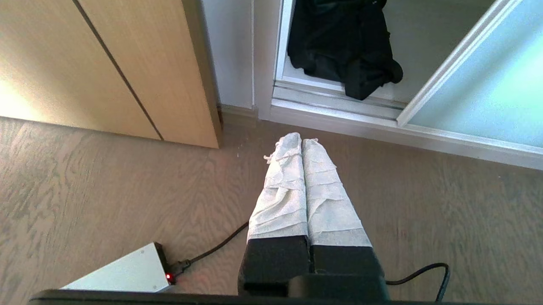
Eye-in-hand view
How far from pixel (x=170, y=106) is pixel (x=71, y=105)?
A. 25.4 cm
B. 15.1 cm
A
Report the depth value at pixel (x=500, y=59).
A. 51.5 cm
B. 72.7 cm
A
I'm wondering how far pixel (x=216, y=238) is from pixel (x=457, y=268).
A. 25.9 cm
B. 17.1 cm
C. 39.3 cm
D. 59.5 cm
D
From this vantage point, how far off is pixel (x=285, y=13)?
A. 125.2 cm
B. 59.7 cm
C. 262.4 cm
B
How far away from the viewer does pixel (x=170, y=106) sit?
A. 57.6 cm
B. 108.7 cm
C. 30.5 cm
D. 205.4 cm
A
